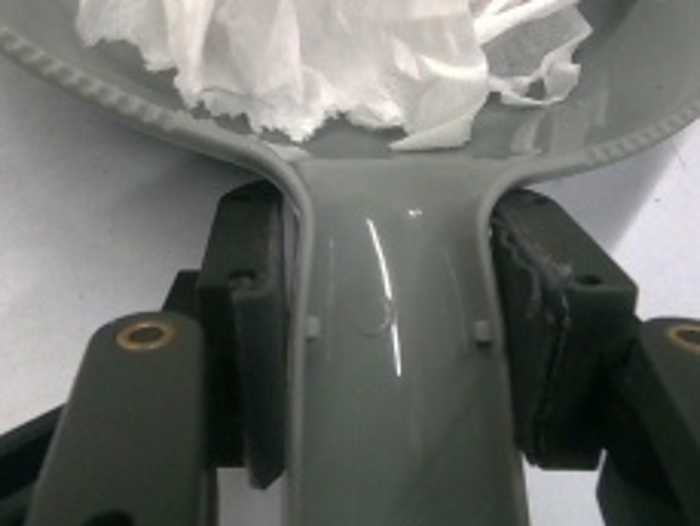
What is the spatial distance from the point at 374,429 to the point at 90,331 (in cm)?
5.6

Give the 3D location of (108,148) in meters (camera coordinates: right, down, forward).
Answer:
(-0.044, -0.021, 0.122)

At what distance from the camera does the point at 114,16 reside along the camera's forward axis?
0.370 feet

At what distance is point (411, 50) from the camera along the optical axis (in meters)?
0.124

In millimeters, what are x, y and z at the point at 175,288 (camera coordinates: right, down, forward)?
(-24, 4, 93)

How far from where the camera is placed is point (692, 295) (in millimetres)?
141

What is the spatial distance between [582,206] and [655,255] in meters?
0.019

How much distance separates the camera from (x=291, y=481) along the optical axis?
0.081 meters

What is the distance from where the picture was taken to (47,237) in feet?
0.378

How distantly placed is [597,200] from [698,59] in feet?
0.107

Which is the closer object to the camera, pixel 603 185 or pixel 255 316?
pixel 255 316

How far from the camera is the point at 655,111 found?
4.50 inches

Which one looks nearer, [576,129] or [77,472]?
[77,472]

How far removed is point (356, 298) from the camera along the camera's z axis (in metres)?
0.093

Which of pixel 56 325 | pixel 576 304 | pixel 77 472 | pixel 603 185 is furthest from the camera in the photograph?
pixel 603 185

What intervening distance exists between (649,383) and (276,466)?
4.6cm

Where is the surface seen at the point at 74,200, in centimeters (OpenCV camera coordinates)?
(-4.9, -1.1, 11.8)

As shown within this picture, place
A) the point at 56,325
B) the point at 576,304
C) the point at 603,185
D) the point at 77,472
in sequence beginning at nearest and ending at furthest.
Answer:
the point at 77,472 → the point at 576,304 → the point at 56,325 → the point at 603,185

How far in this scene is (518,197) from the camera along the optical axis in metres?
0.106

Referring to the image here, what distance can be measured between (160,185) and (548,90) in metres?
0.076

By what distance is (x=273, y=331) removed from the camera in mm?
82

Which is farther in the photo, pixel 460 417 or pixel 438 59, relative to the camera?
pixel 438 59

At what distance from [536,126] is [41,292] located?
0.094m
